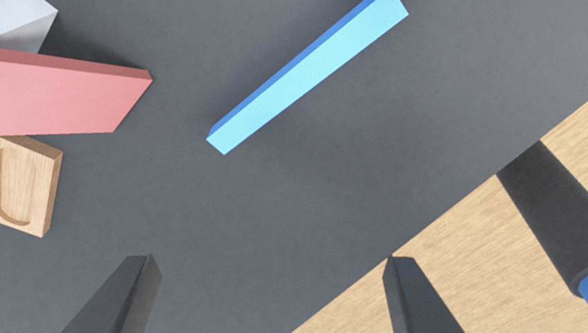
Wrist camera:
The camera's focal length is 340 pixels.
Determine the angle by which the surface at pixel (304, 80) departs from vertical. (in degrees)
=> 90 degrees.
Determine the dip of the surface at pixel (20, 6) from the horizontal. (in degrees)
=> 90 degrees.
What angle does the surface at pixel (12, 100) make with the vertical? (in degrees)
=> 39 degrees.
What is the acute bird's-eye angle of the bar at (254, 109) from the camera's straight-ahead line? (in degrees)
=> 44 degrees.
